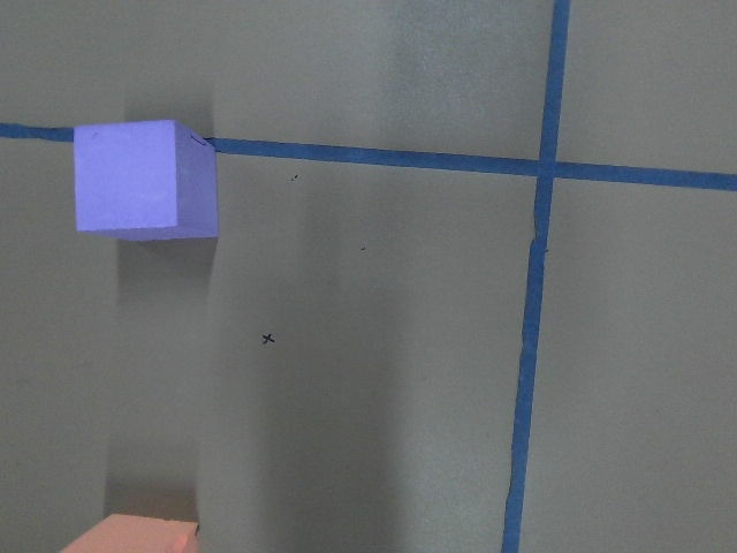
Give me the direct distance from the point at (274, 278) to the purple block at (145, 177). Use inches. That's roughly 3.9 in.
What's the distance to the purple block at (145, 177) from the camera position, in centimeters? I'd estimate 29.4 cm.
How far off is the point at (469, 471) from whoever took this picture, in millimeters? About 334 mm.
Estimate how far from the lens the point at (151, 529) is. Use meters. 0.338 m.
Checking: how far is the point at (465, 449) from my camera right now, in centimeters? Close to 33.5 cm.
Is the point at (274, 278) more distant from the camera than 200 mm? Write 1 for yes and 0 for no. 1
